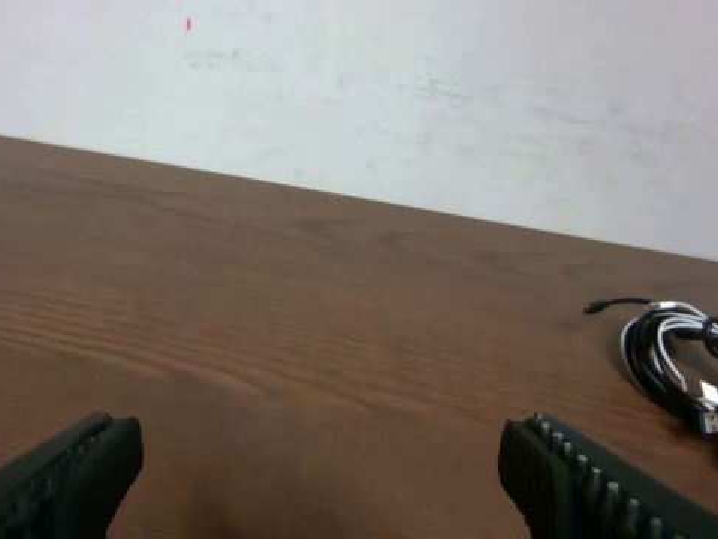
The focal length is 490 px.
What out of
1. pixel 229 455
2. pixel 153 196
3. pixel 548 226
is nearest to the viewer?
pixel 229 455

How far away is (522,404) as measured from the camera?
1.178 ft

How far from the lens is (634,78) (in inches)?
21.57

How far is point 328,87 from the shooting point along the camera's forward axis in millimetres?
555

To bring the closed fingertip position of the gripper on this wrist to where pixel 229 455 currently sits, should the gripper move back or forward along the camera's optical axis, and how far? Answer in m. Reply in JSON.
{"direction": "forward", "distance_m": 0.179}

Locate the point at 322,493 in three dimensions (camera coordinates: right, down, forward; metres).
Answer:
(-0.021, 0.123, 0.266)

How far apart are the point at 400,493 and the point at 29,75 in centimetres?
61.9

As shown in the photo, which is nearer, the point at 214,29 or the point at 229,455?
the point at 229,455

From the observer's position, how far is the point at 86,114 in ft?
1.887

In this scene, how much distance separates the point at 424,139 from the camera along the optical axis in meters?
0.584

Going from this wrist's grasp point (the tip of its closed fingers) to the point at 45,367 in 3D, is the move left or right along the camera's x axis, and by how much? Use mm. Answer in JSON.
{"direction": "left", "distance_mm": 195}

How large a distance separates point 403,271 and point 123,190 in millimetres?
321

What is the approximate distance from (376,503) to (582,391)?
203 millimetres

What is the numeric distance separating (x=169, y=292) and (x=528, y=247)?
0.409 metres

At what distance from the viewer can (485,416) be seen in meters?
0.342

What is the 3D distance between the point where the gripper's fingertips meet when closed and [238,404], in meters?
0.229

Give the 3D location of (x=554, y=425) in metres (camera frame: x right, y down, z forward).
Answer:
(0.034, 0.028, 0.088)

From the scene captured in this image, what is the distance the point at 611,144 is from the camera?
0.584 m

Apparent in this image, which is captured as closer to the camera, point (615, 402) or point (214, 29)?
point (615, 402)

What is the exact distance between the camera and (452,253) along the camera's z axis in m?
0.541

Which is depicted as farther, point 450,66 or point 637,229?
point 637,229

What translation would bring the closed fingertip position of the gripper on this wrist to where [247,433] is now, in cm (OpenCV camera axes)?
(-6.0, 6.5, 19.5)

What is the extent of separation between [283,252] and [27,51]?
0.400 meters

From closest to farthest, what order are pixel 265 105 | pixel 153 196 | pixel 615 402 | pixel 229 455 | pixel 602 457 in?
1. pixel 602 457
2. pixel 229 455
3. pixel 615 402
4. pixel 153 196
5. pixel 265 105

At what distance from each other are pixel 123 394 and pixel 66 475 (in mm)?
248

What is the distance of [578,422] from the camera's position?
0.355 m

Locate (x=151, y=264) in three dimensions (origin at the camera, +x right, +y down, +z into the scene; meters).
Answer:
(-0.184, -0.005, 0.419)
